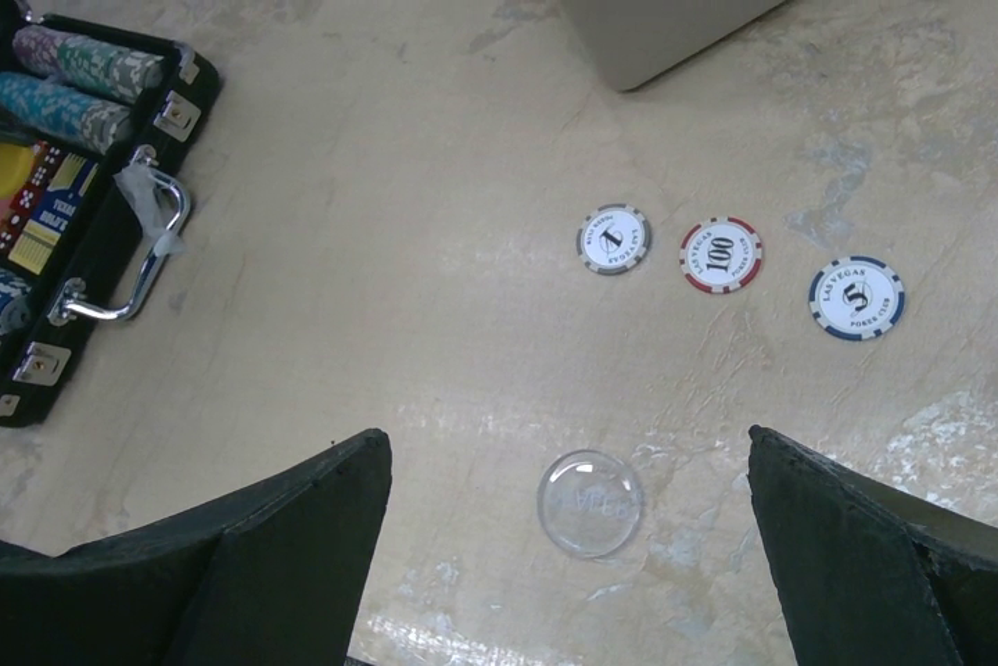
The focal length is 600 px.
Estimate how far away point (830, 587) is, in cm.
10.0
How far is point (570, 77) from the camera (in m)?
0.356
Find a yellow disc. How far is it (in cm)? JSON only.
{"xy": [13, 169], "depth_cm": 38.5}
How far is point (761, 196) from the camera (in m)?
0.301
